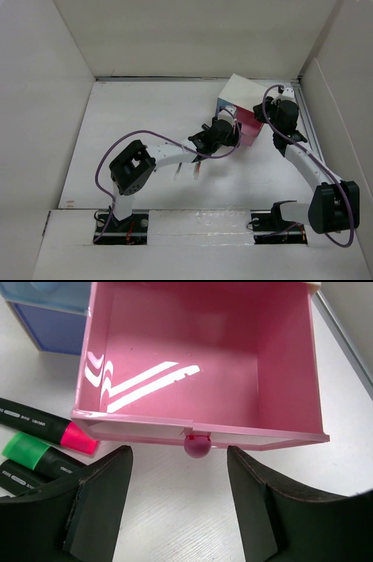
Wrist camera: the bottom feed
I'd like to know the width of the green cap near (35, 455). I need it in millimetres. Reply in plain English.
A gripper closing on the green cap near (35, 455) needs an opening of about 33 mm.

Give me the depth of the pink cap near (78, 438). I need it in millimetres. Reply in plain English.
The camera sees the pink cap near (78, 438) at a depth of 230 mm.

